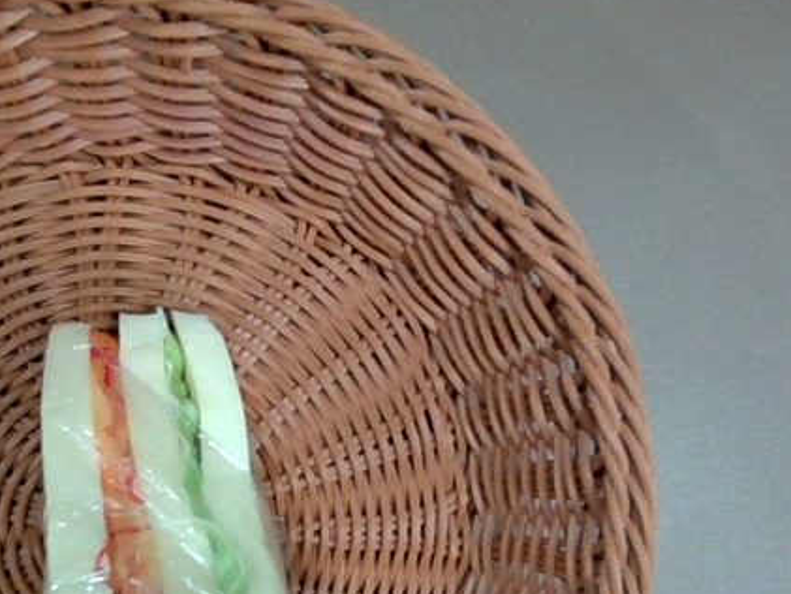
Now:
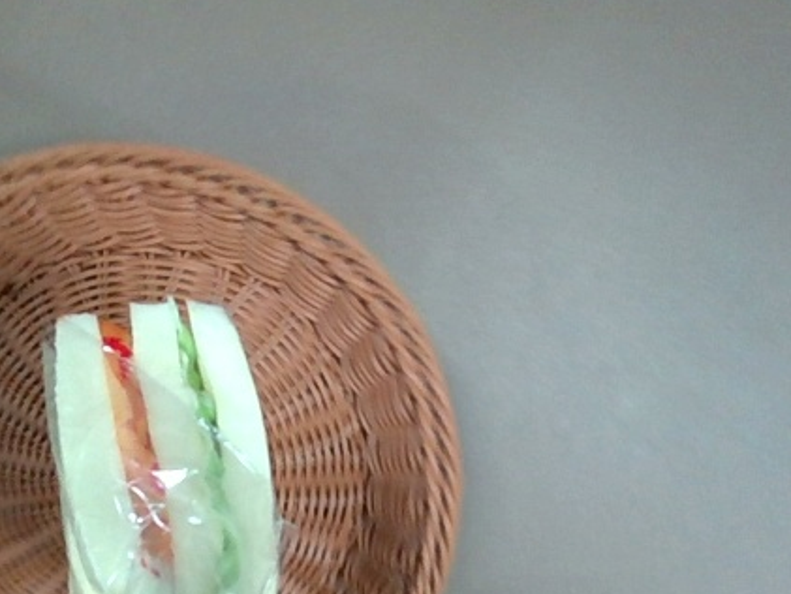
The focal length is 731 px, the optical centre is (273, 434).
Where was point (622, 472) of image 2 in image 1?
out of view
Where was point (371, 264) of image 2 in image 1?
[576, 243]
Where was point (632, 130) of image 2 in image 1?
out of view
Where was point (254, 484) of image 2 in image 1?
moved
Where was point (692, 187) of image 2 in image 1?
out of view
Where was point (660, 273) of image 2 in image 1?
out of view
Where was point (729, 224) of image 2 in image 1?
out of view
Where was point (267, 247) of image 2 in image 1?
[403, 191]
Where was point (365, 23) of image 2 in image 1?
out of view
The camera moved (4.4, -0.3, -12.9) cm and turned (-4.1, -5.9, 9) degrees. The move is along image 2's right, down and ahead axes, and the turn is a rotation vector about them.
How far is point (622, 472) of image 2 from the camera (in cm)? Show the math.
Match in image 1: out of view, so can't triangulate
Estimated depth ~ 36.5 cm
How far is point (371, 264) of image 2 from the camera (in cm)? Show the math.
Match in image 1: (576, 243)
Lens distortion: small
With the camera's turn undone = (576, 243) rotated by (4.1, 5.9, -9) degrees = (636, 120)
Shift in x = 636 - 371 = 265 px
Pixels from centre = 636 - 273 = 363 px
Depth = (focal length * move right - pixels from centre * move ahead) / shift = (731 * 4.4 - 363 * (-12.9)) / 265 = (3216.4 - (-4682.7)) / 265 = 7899.1 / 265 = 29.8 cm
